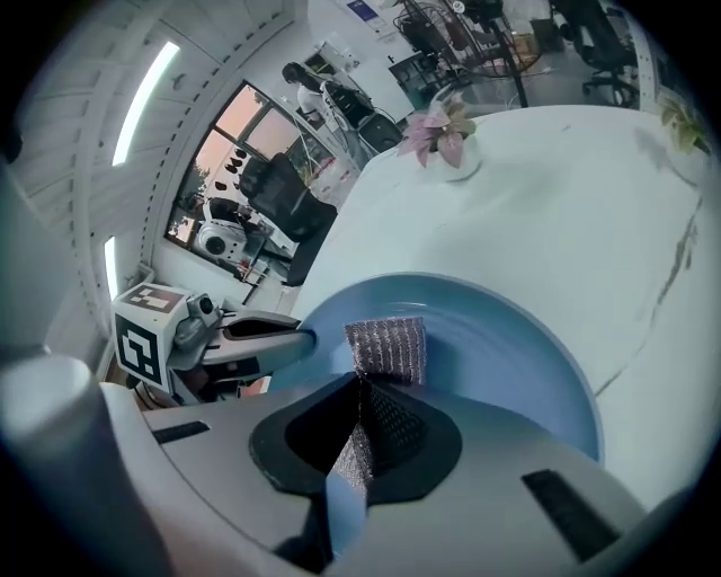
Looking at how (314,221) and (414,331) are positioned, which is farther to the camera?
(314,221)

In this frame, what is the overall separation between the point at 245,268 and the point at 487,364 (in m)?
4.191

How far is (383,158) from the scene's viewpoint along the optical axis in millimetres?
301

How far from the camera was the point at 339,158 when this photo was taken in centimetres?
225.6

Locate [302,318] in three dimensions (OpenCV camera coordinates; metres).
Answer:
(-0.086, 0.040, 0.239)

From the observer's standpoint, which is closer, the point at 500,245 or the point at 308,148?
the point at 500,245

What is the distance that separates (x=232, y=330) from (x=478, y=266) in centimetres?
23.6

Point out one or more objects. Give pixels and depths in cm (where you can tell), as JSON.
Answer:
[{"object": "plate", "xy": [507, 338]}, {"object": "scrubber", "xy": [389, 352], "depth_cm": 10.4}]

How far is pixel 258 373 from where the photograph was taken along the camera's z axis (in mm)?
132

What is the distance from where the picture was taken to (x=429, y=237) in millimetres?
155

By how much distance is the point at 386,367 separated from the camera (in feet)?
0.336

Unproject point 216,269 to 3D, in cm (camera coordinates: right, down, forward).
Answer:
(-312.0, -45.2, 300.7)

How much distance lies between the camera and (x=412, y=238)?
16.8 centimetres

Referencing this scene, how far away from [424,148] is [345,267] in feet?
0.534

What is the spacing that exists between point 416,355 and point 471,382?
0.041 metres

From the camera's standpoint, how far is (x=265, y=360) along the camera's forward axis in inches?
5.27

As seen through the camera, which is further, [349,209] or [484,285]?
[349,209]

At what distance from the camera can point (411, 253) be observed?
16.2cm
